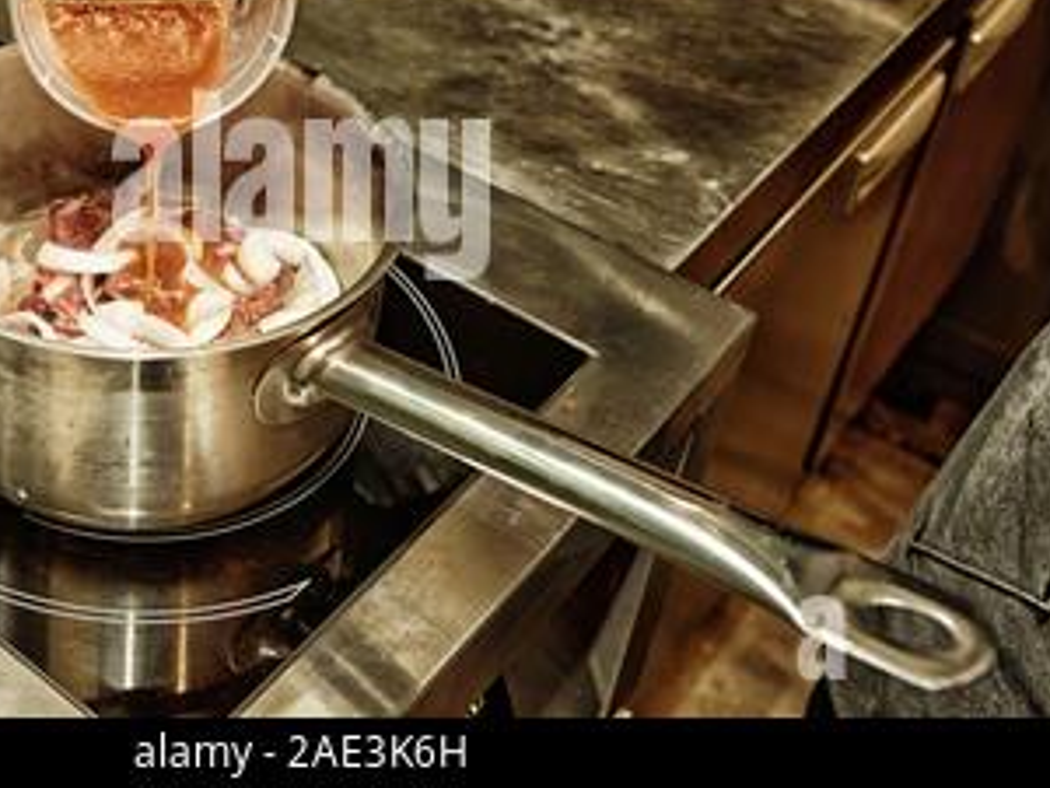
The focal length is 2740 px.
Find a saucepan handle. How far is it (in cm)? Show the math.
Position in the image: (652, 509)
Edges: (295, 355), (988, 663)
Span in the image = √((988 − 295)² + (663 − 355)²) = 758 px
Physical span ≈ 22.7 cm
Depth = focal length × physical span / span in the image = 2740 × 22.7 / 758 = 82.1 cm
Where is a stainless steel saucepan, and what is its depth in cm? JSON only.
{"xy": [274, 376], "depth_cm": 86.6}
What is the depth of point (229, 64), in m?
0.977
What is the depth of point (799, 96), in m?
1.188
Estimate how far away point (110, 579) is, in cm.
89.8
